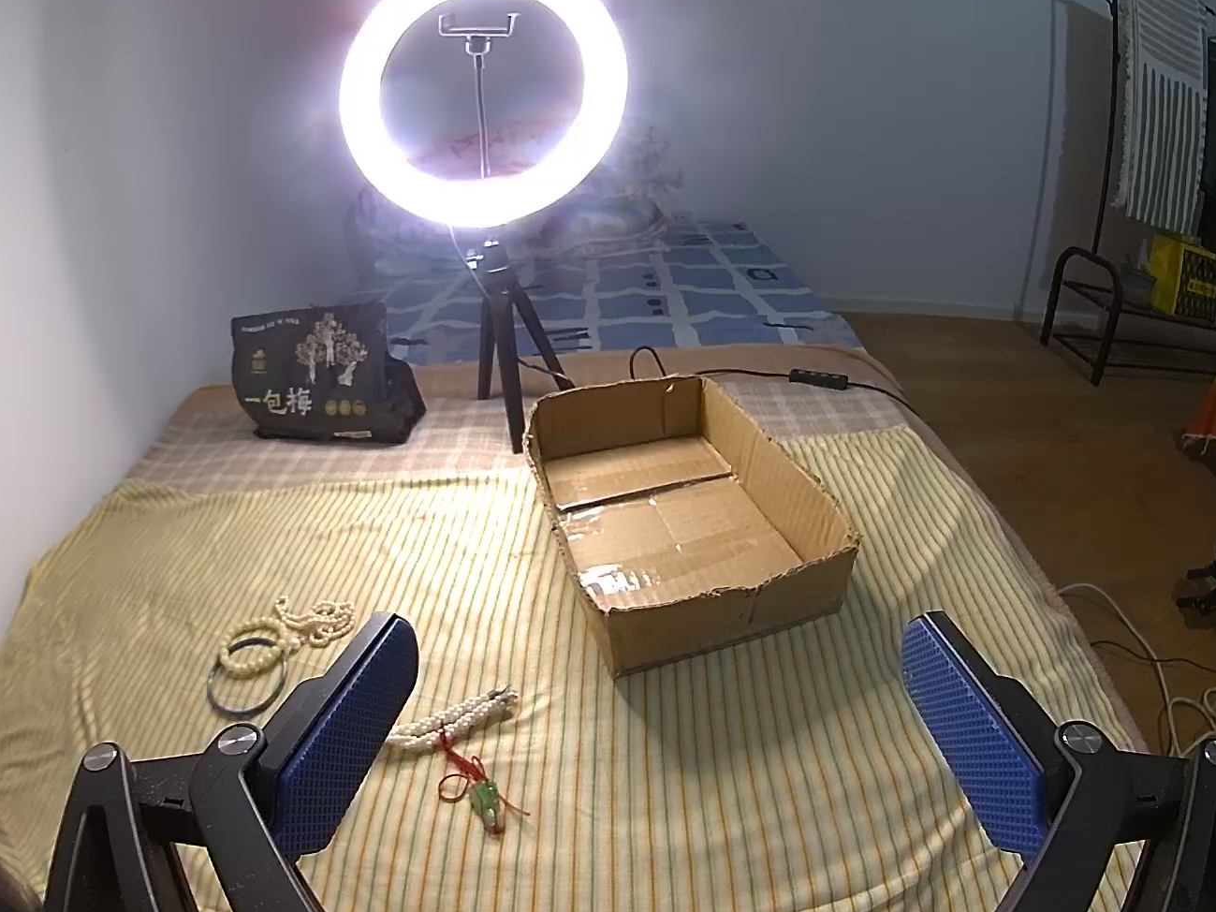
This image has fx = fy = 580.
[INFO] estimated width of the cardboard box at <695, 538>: 0.185 metres
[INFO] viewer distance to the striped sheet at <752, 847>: 0.233 metres
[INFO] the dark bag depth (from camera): 0.536 metres
